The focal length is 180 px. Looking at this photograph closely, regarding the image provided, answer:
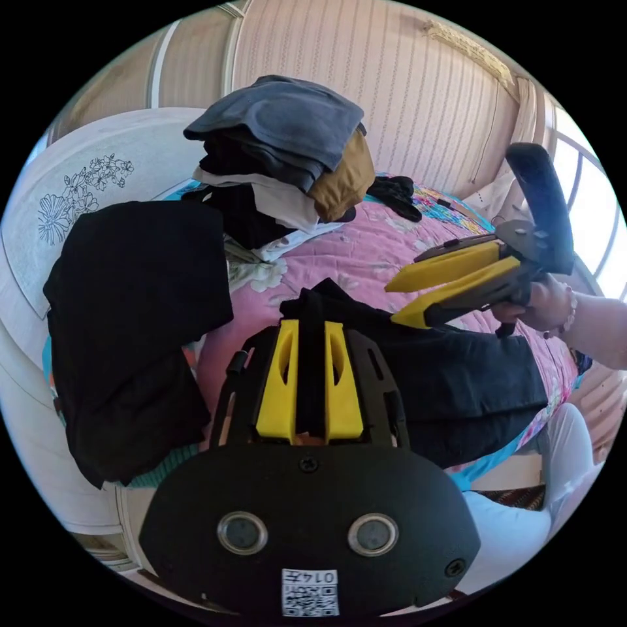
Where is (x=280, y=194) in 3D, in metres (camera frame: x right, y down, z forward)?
(-0.050, -0.178, 0.223)

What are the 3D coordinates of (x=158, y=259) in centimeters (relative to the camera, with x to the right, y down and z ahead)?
(-14.2, -5.4, 12.3)

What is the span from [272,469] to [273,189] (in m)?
0.297

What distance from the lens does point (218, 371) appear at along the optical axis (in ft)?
0.645

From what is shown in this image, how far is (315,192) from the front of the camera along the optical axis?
8.25 inches

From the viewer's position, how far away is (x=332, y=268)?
0.342 meters

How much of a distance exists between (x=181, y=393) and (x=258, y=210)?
0.262 m

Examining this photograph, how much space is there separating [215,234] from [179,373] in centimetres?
15.3

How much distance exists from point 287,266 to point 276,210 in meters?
0.113

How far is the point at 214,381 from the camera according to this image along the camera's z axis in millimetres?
189

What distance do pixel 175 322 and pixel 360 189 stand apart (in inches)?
11.82

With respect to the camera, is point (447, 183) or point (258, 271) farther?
point (447, 183)

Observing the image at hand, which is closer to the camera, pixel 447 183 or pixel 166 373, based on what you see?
pixel 166 373

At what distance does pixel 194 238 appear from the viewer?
15.6 cm

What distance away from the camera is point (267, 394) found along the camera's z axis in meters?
0.072

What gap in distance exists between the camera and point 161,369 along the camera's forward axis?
0.120 m

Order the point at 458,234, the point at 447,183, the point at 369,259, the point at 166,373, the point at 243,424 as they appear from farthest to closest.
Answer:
the point at 447,183
the point at 458,234
the point at 369,259
the point at 166,373
the point at 243,424

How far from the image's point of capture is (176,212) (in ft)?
0.460

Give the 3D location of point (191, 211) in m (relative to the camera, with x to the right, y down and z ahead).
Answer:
(-0.137, -0.119, 0.153)

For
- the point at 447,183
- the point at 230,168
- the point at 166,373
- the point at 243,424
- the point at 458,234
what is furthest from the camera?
the point at 447,183

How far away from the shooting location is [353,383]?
0.258ft

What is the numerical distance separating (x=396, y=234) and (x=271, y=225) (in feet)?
1.279

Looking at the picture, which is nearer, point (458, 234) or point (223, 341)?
point (223, 341)
